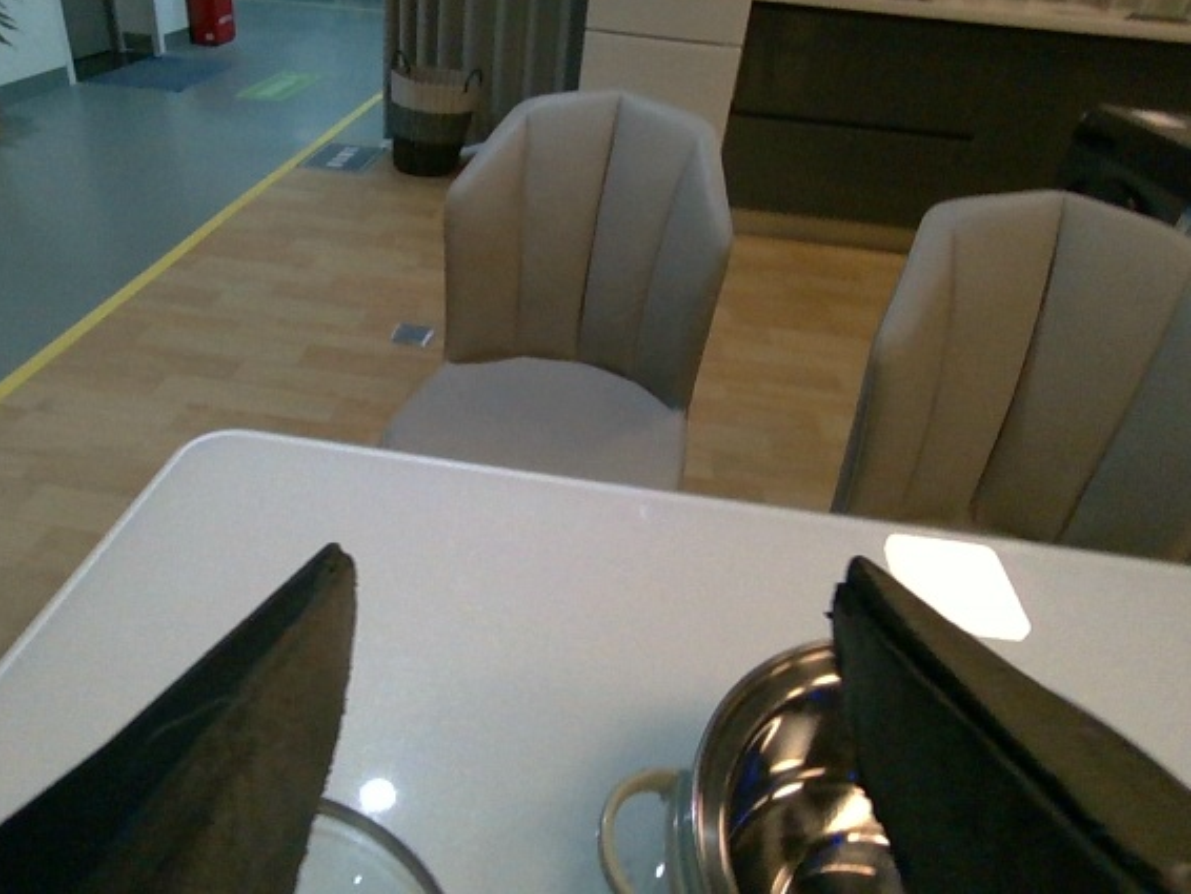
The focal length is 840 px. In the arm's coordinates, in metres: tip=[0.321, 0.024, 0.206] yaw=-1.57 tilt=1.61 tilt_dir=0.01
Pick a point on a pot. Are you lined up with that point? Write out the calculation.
Pot: pixel (766, 810)
Spot straight below the gripper: below the image
Offset right in the image ≈ 0.141 m
Offset up in the image ≈ 0.194 m
Image right, in the arm's axes = (cos(yaw), sin(yaw)) = (cos(-1.57), sin(-1.57)) = (0.001, -1.000)
Image up, in the arm's axes = (-sin(yaw), cos(yaw)) = (1.000, 0.001)
Move = offset right · image right + offset up · image up = 0.141 · (0.001, -1.000) + 0.194 · (1.000, 0.001) = (0.194, -0.141) m
New position = tip + move = (0.321, 0.024) + (0.194, -0.141) = (0.515, -0.117) m
Length of the move = √(0.194² + (-0.141)²) = 0.240 m
Lined up (within 0.02 m)? 0.240 ≥ 0.02, so no
